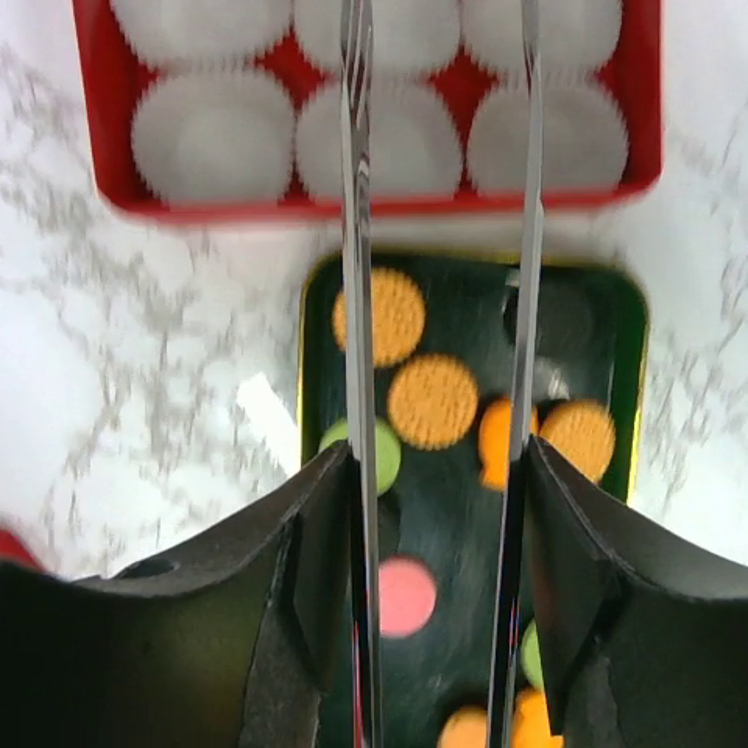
The forward distance from the fingertips along the approach axis to the red tray near column 114, row 78 is 19.2 cm.
Relative to the end effector, the red tray near column 114, row 78 falls on the left.
